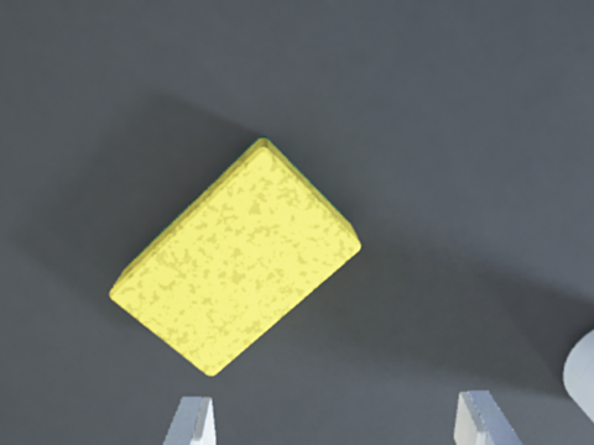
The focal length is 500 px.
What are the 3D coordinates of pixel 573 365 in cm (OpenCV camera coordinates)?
(16.8, 8.7, 30.3)

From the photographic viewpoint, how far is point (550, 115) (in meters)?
0.262

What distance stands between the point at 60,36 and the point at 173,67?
0.054 meters

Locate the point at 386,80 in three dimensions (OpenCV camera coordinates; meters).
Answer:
(0.045, -0.071, 0.251)

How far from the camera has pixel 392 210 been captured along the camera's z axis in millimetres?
274

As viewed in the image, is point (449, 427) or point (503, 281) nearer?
point (503, 281)

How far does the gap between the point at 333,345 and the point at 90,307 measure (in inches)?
5.62

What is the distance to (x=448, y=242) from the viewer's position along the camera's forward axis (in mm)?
283

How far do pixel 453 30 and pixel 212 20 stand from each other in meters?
0.118

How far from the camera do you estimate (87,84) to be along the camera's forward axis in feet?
0.797

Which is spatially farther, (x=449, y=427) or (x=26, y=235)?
(x=449, y=427)

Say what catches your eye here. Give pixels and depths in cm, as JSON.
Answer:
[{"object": "sponge", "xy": [236, 258], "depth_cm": 24.2}]

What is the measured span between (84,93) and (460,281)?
0.228 meters

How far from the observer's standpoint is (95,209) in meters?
0.264

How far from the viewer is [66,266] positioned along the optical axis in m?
0.274

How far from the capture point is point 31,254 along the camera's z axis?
0.270m

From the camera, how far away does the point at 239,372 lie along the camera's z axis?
30.4 cm
